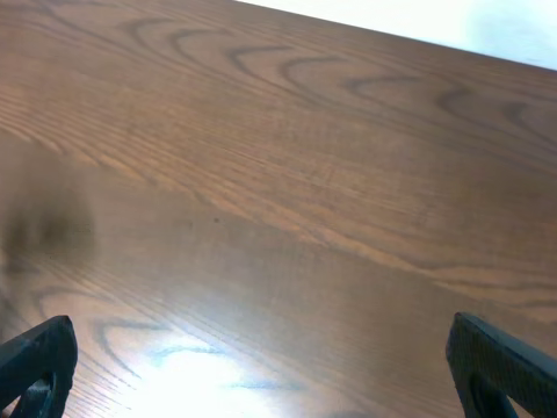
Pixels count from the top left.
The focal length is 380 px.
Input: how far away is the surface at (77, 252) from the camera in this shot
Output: 54.9 cm, roughly.
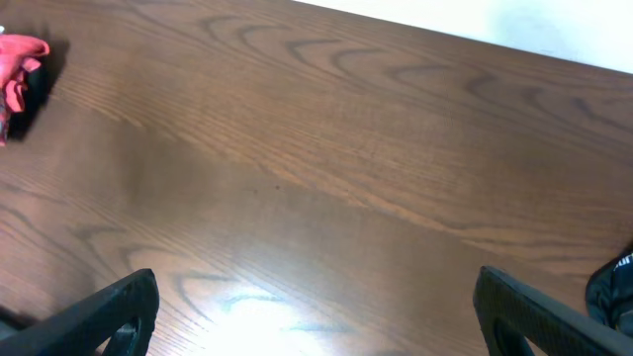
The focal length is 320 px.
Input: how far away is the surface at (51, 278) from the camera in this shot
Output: 56.1 cm, roughly.
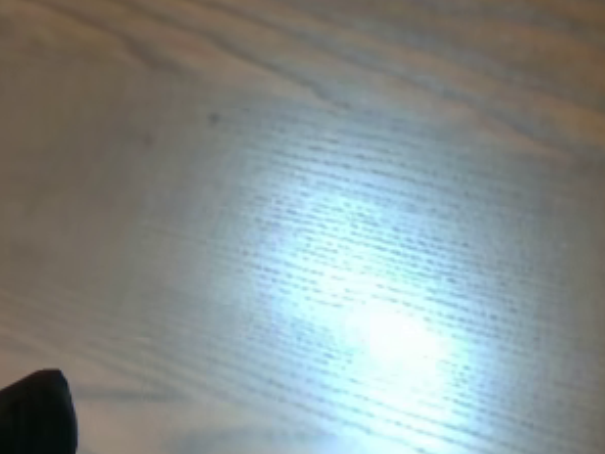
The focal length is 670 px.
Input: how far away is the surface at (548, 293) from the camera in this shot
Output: 29.2 cm, roughly.
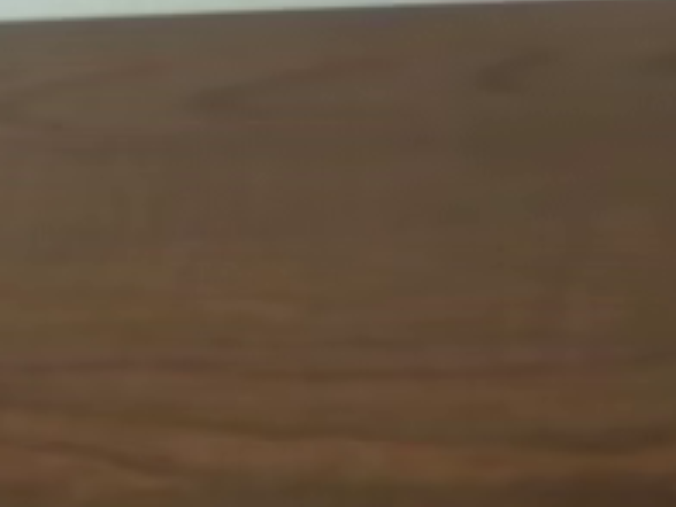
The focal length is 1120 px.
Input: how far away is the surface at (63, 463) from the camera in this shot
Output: 35.4 cm, roughly.
